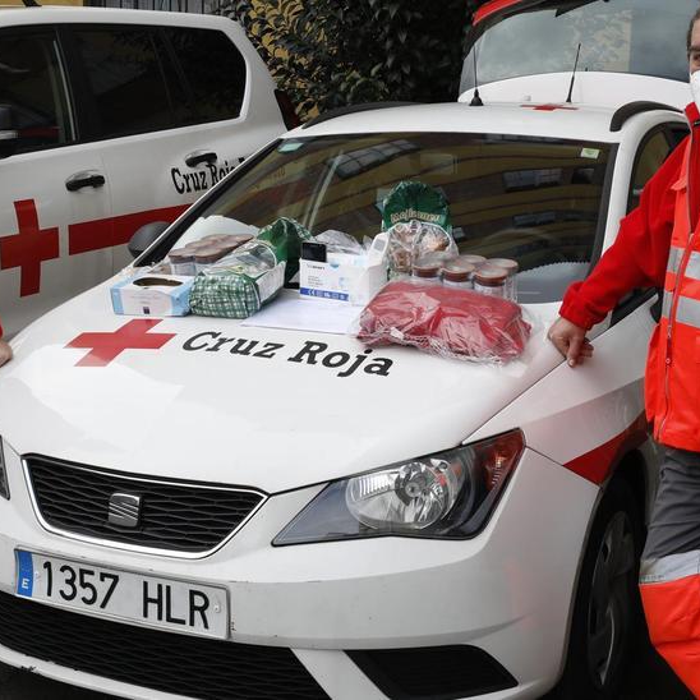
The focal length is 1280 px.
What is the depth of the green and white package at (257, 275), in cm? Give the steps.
Edge pixels: (190, 313), (309, 233)
Actual size ≈ 38.6 cm
Size in the image = sqrt((309 - 190)^2 + (313 - 233)^2) = 143 px
Depth = focal length * actual size / size in the image = 1280 * 38.6 / 143 = 345.5 cm
